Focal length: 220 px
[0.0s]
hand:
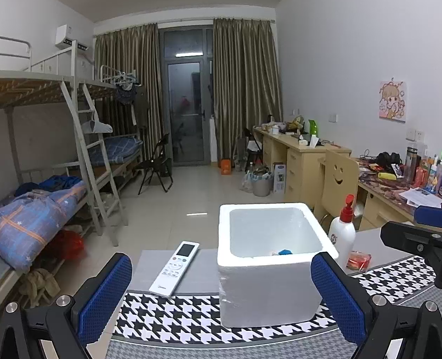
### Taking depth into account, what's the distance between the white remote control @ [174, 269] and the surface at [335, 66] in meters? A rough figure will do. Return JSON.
{"result_m": 2.4}

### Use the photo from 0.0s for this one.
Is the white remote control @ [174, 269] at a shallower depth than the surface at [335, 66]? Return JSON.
{"result": true}

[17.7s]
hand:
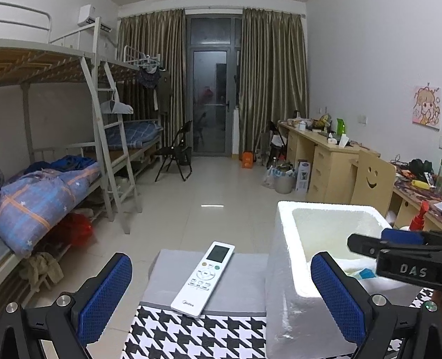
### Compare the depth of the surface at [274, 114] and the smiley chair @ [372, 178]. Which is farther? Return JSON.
{"result": "surface at [274, 114]"}

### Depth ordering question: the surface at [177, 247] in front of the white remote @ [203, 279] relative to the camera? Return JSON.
{"result": false}

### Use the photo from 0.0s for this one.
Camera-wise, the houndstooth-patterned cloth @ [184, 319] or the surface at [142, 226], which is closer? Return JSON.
{"result": "houndstooth-patterned cloth @ [184, 319]"}

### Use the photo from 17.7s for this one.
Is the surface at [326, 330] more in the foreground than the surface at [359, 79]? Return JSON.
{"result": true}

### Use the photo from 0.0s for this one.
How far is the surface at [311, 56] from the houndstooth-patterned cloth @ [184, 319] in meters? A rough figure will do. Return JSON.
{"result_m": 3.0}

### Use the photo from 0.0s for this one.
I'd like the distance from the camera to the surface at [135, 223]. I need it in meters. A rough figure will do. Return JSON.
{"result_m": 2.1}

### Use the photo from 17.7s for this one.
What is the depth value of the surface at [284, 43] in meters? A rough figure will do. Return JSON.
{"result_m": 3.1}

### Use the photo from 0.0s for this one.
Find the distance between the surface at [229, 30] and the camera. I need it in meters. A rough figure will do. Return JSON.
{"result_m": 3.2}

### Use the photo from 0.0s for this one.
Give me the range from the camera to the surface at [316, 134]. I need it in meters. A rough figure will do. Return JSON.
{"result_m": 2.5}

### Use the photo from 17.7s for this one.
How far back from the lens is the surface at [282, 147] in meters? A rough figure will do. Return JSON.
{"result_m": 3.0}

